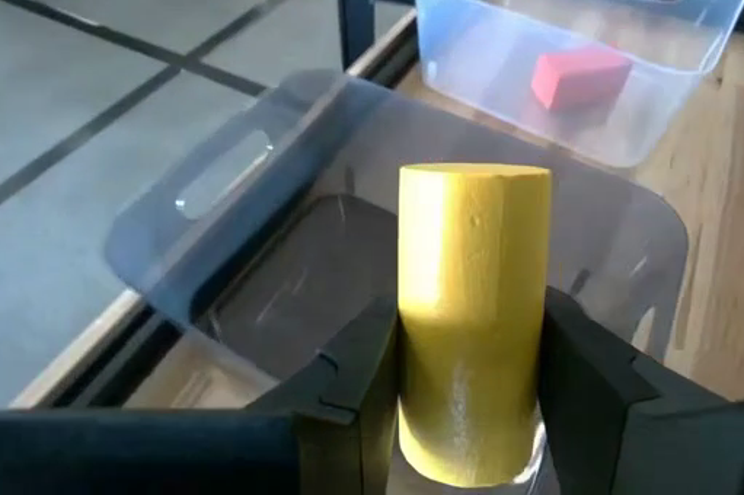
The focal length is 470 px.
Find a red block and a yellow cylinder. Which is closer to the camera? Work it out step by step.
Red block: at (580, 77), depth: about 28.4 cm
Yellow cylinder: at (475, 206), depth: about 8.0 cm
Comparison: 8.0 < 28.4
Closer: yellow cylinder
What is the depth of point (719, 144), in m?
0.333
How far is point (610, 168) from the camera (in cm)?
31.4
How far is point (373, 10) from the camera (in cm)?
40.7
